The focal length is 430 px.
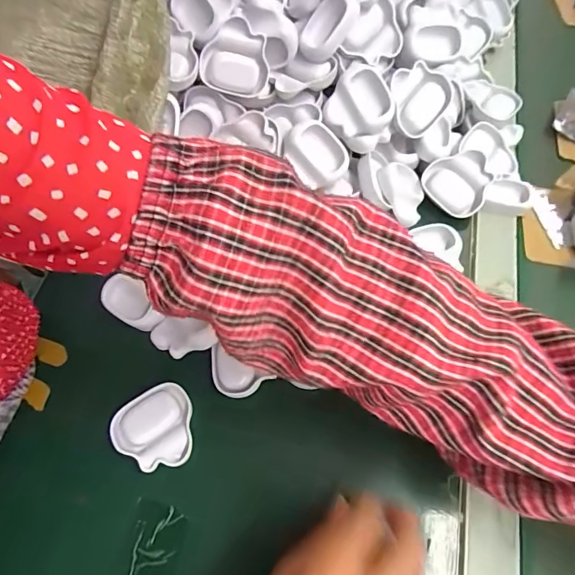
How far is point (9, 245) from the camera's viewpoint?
0.190 metres

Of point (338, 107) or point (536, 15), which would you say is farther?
point (536, 15)

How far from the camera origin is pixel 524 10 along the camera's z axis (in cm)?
64.1

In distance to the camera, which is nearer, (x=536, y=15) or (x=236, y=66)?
(x=236, y=66)

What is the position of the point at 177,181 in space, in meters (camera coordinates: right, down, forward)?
(-0.046, -0.044, 0.179)

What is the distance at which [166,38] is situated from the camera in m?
0.353

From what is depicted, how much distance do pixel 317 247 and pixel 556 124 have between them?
0.431 meters

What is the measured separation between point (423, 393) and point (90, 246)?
0.174m

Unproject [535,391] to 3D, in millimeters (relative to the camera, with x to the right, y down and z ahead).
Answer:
(132, 56, 230)

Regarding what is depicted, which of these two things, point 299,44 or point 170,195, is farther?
point 299,44

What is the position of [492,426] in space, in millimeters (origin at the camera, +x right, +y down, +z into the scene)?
(106, 72, 221)

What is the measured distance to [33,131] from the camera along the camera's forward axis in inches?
6.19

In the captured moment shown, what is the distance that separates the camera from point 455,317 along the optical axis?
0.732 ft

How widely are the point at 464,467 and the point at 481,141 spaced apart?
13.02 inches

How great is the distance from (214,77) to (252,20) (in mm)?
58

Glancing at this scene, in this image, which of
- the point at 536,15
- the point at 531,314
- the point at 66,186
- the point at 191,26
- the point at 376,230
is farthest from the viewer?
the point at 536,15

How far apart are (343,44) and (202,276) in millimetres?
333

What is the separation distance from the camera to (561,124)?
47.7cm

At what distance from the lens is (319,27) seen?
394 mm

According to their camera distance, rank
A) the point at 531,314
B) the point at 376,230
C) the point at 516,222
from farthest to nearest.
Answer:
the point at 516,222 > the point at 531,314 > the point at 376,230

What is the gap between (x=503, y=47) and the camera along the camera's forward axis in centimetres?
54.3

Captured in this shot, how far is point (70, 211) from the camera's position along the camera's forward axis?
6.61 inches

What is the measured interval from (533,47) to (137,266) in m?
0.759
